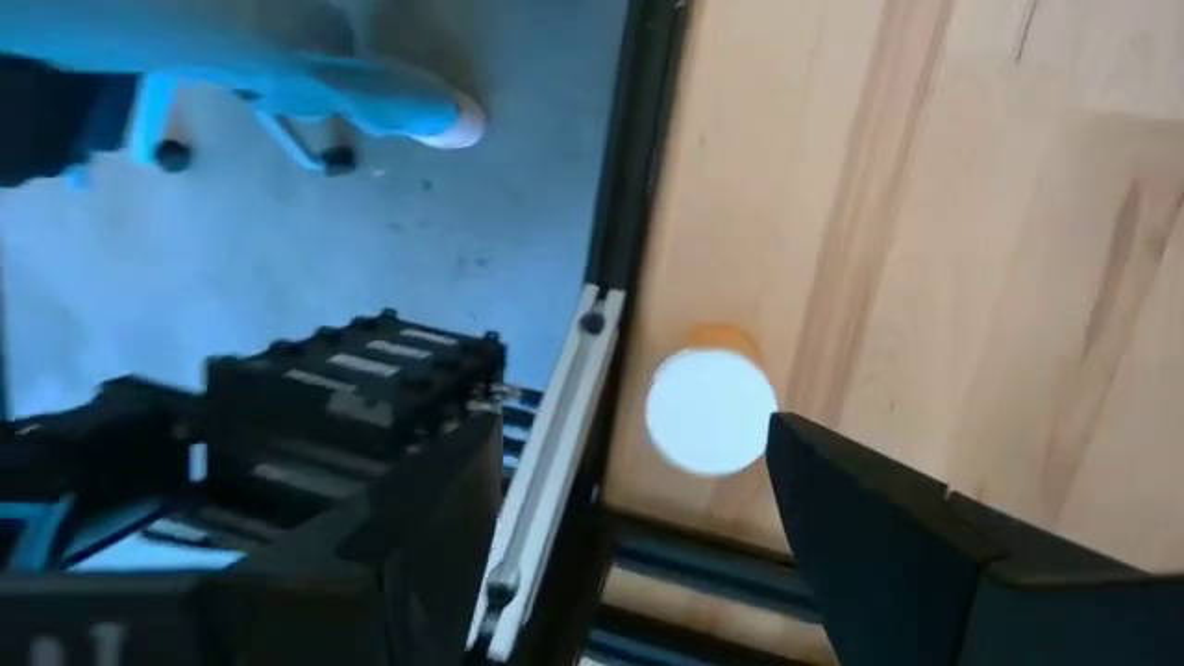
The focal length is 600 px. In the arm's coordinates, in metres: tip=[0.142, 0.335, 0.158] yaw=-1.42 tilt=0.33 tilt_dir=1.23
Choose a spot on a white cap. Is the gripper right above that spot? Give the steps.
White cap: at (713, 407)
Spot straight below the gripper: (722, 300)
Offset right in the image ~ 0.004 m
Offset up in the image ~ -0.027 m
Image right, in the arm's axes = (cos(yaw), sin(yaw)) = (cos(-1.42), sin(-1.42)) = (0.150, -0.989)
Image up, in the arm's axes = (-sin(yaw), cos(yaw)) = (0.989, 0.150)
Move = offset right * image right + offset up * image up = 0.004 * (0.150, -0.989) + (-0.027) * (0.989, 0.150) = (-0.026, -0.008) m
Goal = tip + move = (0.142, 0.335) + (-0.026, -0.008) = (0.116, 0.327) m
Distance to move = sqrt((-0.026)**2 + (-0.008)**2) = 0.027 m
Lined up (within 0.02 m)? 0.027 >= 0.02, so no
